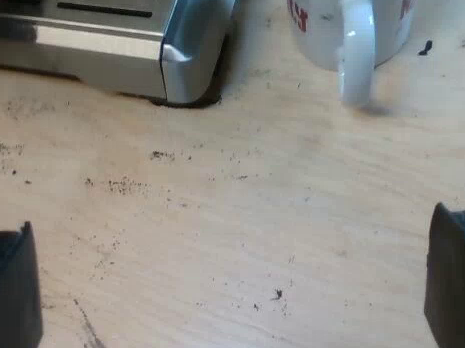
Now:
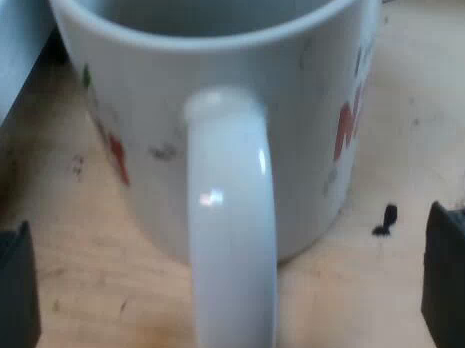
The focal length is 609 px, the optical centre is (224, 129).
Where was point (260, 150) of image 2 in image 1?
[370, 16]
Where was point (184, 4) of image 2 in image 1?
out of view
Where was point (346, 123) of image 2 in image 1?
[406, 3]
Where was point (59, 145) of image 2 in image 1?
[257, 13]
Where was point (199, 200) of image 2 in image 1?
[347, 34]
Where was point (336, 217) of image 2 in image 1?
[400, 47]
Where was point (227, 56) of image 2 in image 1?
out of view
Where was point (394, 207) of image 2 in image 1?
[431, 41]
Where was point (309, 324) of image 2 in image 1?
[384, 94]
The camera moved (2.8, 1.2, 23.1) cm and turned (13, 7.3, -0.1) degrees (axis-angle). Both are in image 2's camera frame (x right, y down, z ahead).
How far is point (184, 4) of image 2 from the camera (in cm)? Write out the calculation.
Same point in image 1: out of view, so can't triangulate
Depth ≈ 20.2 cm
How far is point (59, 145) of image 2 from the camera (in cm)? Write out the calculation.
Same point in image 1: (257, 13)
Lens distortion: small
With the camera's turn undone = (257, 13) rotated by (-13, -7.3, 0.1) degrees = (179, 153)
Parallax in x = 179 − 59 = 120 px
Pixels from centre = 179 − 224 = -45 px
Depth = (focal length × move right − pixels from centre × move ahead) ÷ parallax = (609 × 2.8 − (-45) × 23.1) ÷ 120 = (1705.2 − (-1039.5)) ÷ 120 = 2744.7 ÷ 120 = 22.9 cm
